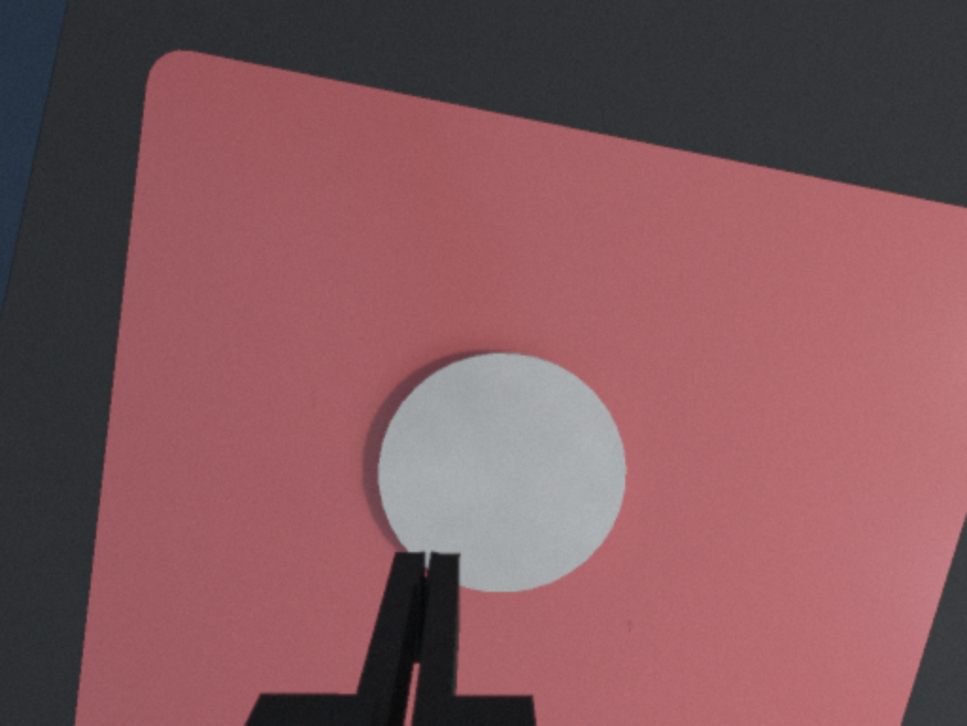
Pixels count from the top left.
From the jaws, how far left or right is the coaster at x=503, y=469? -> Right by 0.8 in.
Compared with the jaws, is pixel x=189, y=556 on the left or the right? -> Left.
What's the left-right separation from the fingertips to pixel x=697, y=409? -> Right by 3.4 in.
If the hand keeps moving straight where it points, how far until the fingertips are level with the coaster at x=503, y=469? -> 3.5 in.
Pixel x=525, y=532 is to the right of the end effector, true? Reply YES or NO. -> YES.
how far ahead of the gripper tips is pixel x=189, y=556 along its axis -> 3.6 in.
